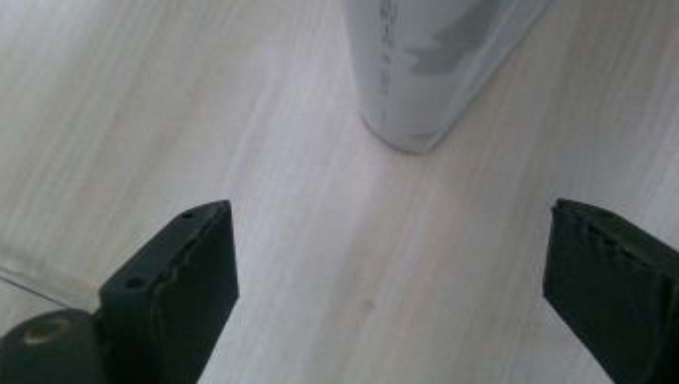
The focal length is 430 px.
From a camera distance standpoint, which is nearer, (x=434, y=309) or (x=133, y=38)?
(x=434, y=309)

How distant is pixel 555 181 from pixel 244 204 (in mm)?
136

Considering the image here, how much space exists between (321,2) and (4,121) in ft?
0.521

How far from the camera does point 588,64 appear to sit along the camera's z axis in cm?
18.8

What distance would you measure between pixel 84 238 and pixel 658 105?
0.856ft

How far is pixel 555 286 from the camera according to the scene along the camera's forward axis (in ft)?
0.299

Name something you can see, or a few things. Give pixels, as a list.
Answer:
- book [424,40]

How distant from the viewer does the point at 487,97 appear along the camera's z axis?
18.9 cm

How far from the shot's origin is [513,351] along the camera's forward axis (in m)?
0.175

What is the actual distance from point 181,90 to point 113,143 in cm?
3.9

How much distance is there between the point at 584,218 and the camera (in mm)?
83

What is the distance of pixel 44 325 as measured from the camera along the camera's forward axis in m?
0.063

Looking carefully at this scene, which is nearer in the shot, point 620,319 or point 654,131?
point 620,319

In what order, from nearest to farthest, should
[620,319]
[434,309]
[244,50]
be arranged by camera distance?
[620,319] → [434,309] → [244,50]

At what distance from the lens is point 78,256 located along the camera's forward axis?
193mm

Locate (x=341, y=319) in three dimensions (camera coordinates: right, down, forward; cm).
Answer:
(0.1, 5.4, 18.2)

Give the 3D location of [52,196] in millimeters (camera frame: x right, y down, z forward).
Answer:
(-131, 2, 198)

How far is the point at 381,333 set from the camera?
0.180 m
